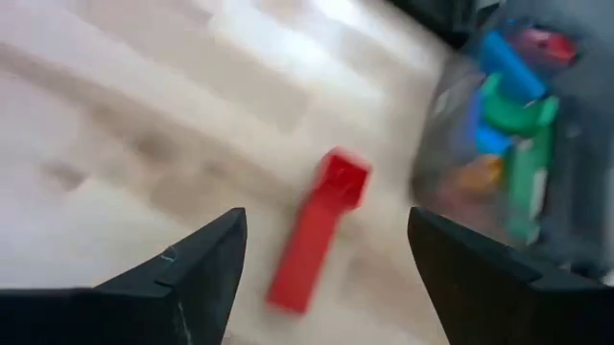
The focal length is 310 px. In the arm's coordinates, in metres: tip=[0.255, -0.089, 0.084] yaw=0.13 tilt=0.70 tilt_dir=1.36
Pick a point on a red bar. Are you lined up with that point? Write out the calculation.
Red bar: pixel (317, 230)
Where the gripper would land if it went straight down: (277, 242)
Offset right in the picture: about 0.023 m
Offset up in the picture: about 0.008 m
Picture right, in the arm's axes = (cos(yaw), sin(yaw)) = (cos(0.13), sin(0.13)) = (0.992, 0.130)
Picture up, in the arm's axes = (-sin(yaw), cos(yaw)) = (-0.130, 0.992)
Move = offset right * picture right + offset up * picture up = 0.023 * (0.992, 0.130) + 0.008 * (-0.130, 0.992) = (0.022, 0.011) m
Target = tip + move = (0.255, -0.089) + (0.022, 0.011) = (0.277, -0.078) m
Distance to move = sqrt(0.022^2 + 0.011^2) = 0.025 m
Lined up (within 0.02 m)? 0.025 >= 0.02, so no
